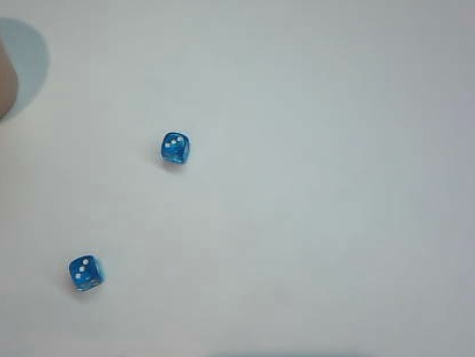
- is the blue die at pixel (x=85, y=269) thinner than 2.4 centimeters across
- yep
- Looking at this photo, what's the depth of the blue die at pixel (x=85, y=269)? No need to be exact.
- approximately 23 centimeters
